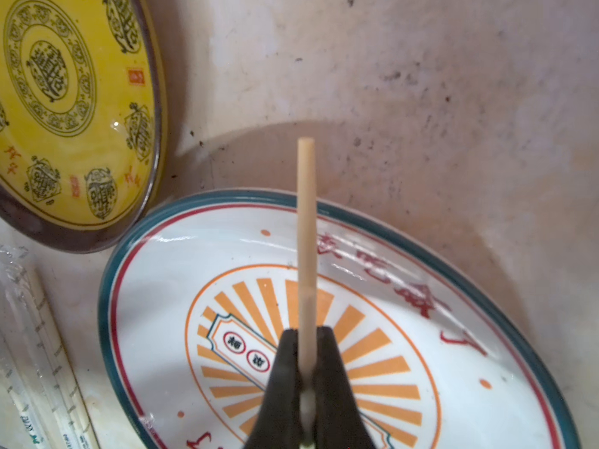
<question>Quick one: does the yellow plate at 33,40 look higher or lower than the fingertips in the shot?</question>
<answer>The yellow plate at 33,40 is higher in the shot.</answer>
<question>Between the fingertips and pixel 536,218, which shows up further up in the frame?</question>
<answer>In the frame, pixel 536,218 appears further up.</answer>
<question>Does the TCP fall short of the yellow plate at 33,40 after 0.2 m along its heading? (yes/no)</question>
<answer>no</answer>
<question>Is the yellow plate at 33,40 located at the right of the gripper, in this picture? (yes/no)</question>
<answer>no</answer>
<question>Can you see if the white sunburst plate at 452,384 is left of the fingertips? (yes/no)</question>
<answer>no</answer>
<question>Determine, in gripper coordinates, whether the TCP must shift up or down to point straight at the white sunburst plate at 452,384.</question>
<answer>The gripper should go down.</answer>
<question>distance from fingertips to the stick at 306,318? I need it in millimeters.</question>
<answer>22 mm, roughly.</answer>
